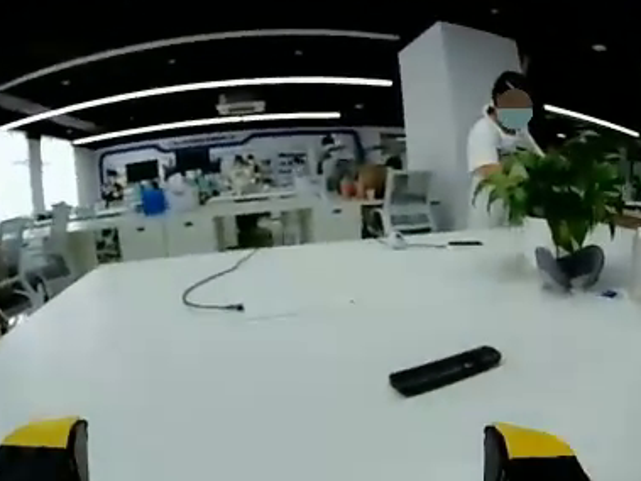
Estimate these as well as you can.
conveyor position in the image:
Can't see any conveyor.
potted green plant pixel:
(x=565, y=205)
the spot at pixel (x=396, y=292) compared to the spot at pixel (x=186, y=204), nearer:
The spot at pixel (x=396, y=292).
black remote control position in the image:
(x=445, y=370)
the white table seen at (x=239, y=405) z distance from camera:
0.348 m.
